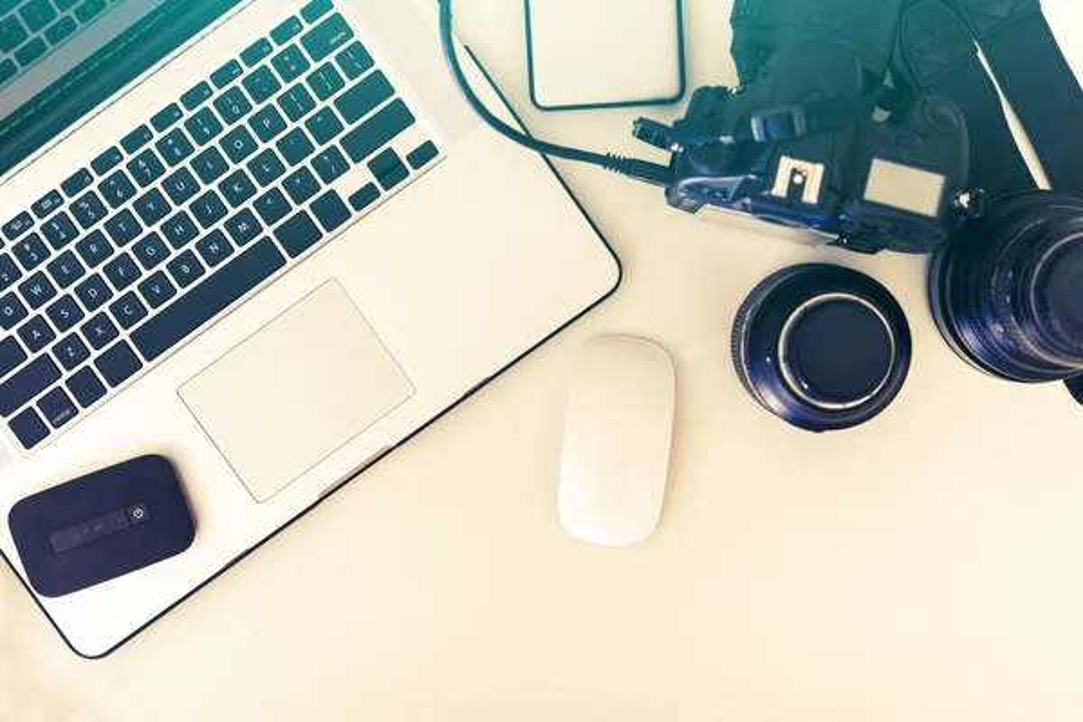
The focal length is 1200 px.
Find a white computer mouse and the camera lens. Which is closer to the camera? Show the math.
White computer mouse: at (618, 441), depth ≈ 65.0 cm
Camera lens: at (822, 347), depth ≈ 58.9 cm
Depths: 58.9 < 65.0
Closer to the camera: camera lens
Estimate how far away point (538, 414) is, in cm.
66.7
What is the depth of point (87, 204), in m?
0.642
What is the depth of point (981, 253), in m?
0.614
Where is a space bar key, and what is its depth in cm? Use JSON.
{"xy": [208, 300], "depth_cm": 64.4}
